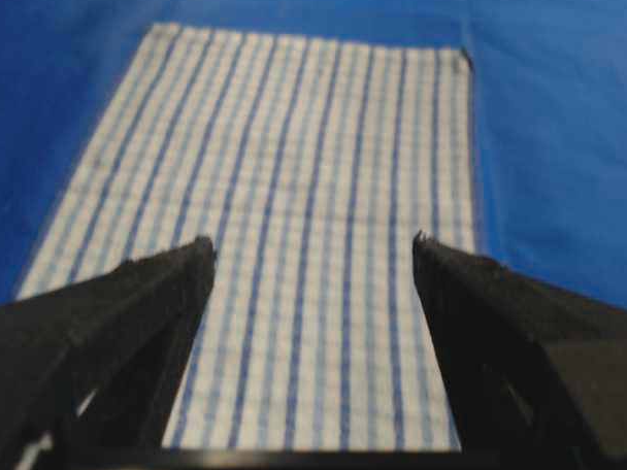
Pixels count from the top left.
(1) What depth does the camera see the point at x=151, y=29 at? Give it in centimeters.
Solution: 54.4 centimeters
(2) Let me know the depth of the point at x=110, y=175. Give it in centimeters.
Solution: 42.8 centimeters
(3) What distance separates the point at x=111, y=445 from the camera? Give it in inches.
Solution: 4.8 inches
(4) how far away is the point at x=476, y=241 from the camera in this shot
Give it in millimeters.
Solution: 403 millimeters
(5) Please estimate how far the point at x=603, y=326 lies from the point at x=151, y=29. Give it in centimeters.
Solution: 51.5 centimeters
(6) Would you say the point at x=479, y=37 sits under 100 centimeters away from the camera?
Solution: yes
